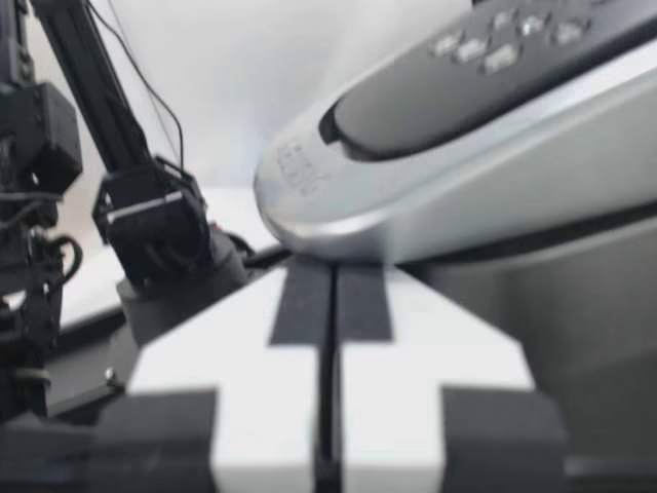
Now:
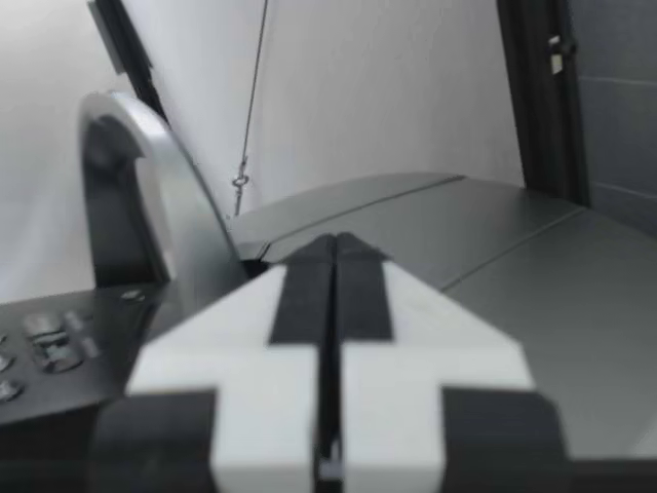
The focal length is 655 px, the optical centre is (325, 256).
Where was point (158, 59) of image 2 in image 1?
out of view
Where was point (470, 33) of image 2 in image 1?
out of view
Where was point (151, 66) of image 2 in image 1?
out of view
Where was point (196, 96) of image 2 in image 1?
out of view
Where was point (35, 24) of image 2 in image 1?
out of view
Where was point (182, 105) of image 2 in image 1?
out of view
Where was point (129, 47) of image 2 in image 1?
out of view
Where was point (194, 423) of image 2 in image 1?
on the gripper
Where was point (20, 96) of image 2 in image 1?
out of view
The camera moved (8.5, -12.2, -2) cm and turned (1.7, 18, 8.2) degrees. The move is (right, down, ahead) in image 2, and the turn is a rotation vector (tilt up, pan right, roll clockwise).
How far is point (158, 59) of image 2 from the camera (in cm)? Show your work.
In image 1: out of view, so can't triangulate
Depth by eye: about 68.8 cm
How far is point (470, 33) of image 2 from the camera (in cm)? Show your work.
In image 1: out of view, so can't triangulate
Depth by eye: about 33.0 cm
